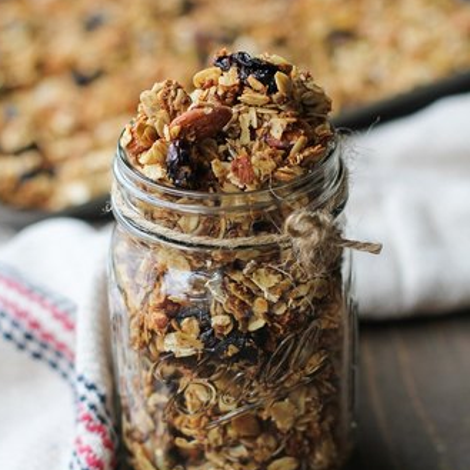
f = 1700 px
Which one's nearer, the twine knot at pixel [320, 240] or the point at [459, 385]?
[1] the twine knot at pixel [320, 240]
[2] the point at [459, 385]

[1]

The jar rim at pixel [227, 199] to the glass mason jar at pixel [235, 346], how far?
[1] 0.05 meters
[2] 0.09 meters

[1]

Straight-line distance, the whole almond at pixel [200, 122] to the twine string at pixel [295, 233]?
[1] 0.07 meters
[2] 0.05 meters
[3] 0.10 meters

[2]

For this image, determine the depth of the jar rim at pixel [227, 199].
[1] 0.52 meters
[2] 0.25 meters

[1]

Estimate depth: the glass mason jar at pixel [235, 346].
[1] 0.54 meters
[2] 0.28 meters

[1]

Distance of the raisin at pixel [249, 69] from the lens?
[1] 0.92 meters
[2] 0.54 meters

[2]

